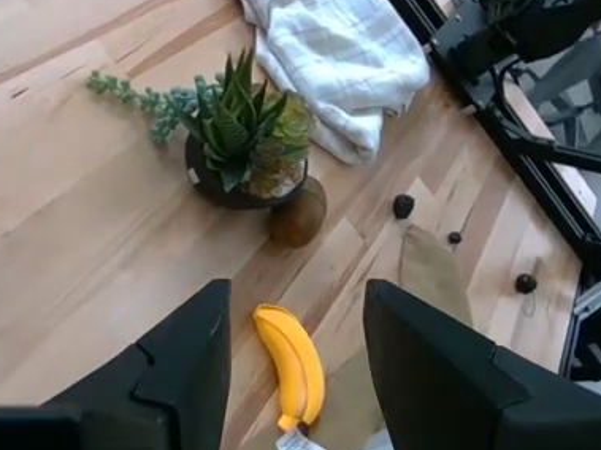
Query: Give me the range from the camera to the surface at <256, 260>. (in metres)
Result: 0.443 m
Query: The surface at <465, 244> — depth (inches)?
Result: 25.7 in
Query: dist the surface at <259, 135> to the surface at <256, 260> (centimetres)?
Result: 12.9 cm
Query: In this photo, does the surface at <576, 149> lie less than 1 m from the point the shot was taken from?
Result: Yes
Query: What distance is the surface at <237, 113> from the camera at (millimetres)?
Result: 347 mm
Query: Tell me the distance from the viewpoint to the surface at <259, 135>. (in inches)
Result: 13.9 in
